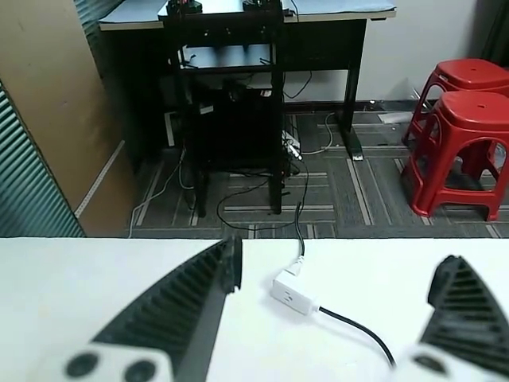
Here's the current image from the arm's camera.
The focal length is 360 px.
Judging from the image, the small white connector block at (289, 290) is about 53 millimetres long.
